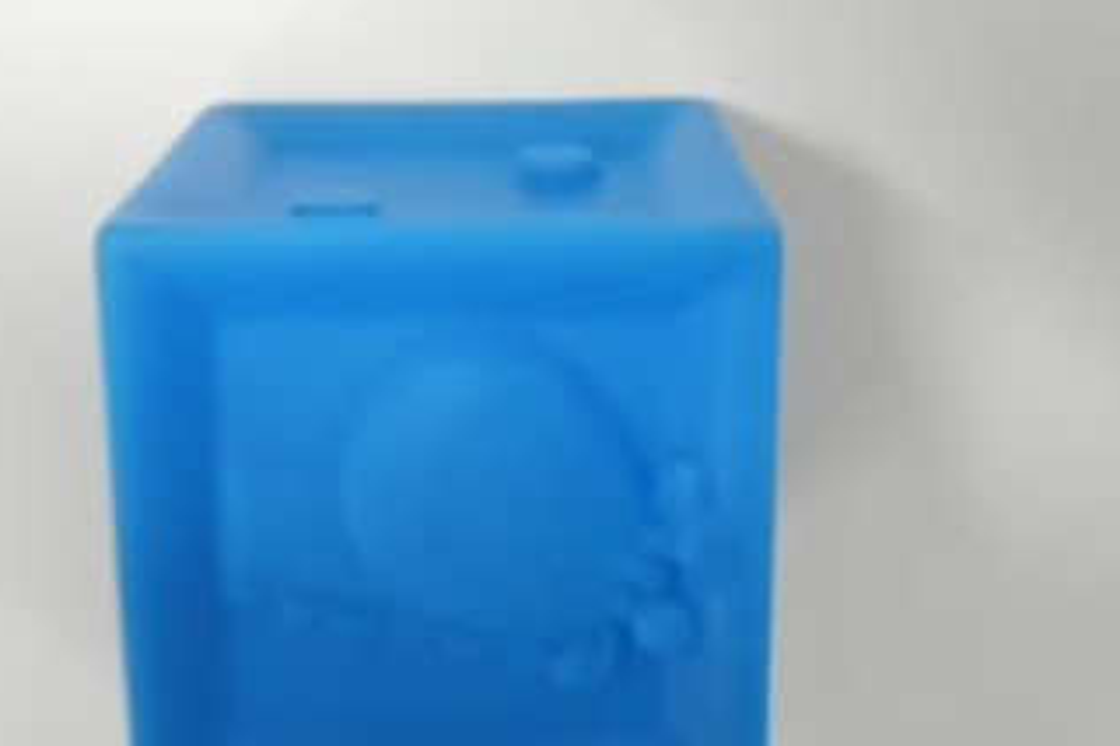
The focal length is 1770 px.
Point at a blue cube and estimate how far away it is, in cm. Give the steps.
Position in the image: (439, 355)
Edges: (113, 462), (771, 462)
Apparent size = 771 - 113 = 658 px
True size ≈ 5.4 cm
Distance from the camera = focal length * true size / apparent size = 1770 * 5.4 / 658 = 14.5 cm
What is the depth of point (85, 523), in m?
0.201
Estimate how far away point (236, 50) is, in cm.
18.6
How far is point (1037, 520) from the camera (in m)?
0.200
